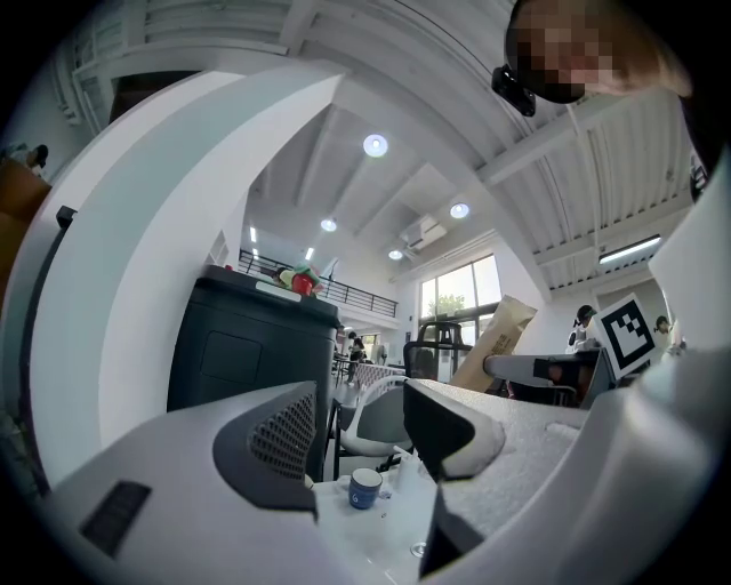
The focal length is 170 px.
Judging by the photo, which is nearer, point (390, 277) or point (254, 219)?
point (254, 219)

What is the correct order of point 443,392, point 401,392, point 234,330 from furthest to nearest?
point 401,392, point 234,330, point 443,392

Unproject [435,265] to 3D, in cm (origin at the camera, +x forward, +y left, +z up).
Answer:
(611.2, -263.2, 103.0)

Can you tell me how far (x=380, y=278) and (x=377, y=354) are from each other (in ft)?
10.454

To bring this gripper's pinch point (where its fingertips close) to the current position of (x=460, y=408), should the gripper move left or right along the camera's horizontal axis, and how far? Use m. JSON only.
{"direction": "right", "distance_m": 0.030}

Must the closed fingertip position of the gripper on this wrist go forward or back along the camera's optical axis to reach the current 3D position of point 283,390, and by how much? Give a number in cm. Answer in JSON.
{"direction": "back", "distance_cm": 3.6}

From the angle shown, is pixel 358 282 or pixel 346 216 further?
pixel 358 282

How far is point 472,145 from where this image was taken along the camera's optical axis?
1114mm

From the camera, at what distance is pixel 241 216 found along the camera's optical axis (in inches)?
90.28

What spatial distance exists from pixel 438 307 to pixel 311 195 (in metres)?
6.014

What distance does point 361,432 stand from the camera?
24.39 inches

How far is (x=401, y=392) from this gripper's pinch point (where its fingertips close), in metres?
0.655

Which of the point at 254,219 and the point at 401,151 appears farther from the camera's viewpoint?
the point at 254,219

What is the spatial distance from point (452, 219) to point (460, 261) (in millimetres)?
1484

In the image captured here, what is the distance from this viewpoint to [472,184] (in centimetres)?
126.5

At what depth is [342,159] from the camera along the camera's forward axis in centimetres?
407.1

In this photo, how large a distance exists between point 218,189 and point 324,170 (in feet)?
17.871

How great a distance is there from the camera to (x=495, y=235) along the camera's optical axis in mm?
4234

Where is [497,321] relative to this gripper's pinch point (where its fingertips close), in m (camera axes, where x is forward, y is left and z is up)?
(0.075, -0.159, 0.018)

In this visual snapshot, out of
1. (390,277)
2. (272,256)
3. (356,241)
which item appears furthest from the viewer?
(390,277)

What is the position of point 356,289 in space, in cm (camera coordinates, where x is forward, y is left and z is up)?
(675.4, 32.0, 14.2)

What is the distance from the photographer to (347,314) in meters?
6.390

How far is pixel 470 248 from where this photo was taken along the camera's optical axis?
491.1 cm

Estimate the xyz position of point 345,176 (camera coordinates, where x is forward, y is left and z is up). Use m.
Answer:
(4.575, 0.584, 3.503)

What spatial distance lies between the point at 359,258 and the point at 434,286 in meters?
3.187

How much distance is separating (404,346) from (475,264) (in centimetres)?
543.1

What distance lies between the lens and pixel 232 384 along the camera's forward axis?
0.363 metres
